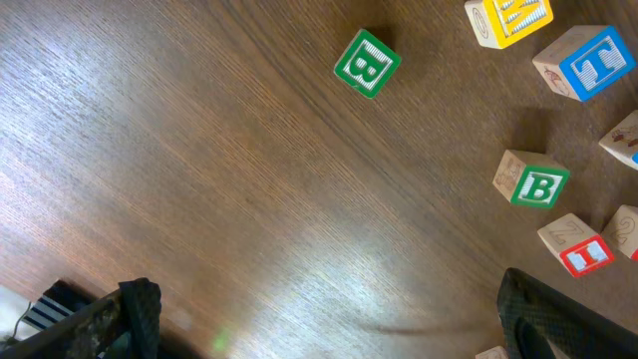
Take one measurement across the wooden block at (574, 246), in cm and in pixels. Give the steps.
Actual size ≈ 3.1 cm
Edges: (558, 257), (595, 232)
Size in pixels = sqrt((595 - 558)^2 + (257 - 232)^2) = 45 px
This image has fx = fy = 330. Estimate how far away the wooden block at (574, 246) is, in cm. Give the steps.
Distance from the camera = focal length * actual size / size in pixels = 330 * 3.1 / 45 = 22.7 cm
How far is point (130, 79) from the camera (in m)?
0.238
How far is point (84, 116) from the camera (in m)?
0.253
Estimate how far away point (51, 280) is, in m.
0.338
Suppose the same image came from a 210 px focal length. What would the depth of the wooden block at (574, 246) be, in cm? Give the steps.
Distance from the camera = focal length * actual size / size in pixels = 210 * 3.1 / 45 = 14.5 cm
